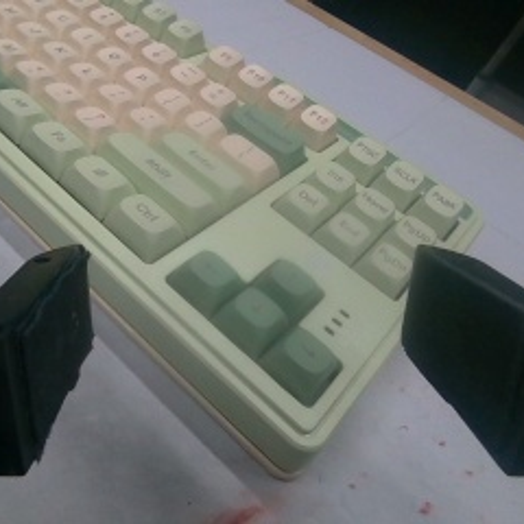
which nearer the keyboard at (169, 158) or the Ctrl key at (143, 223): Ctrl key
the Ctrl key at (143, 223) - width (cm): 2.2
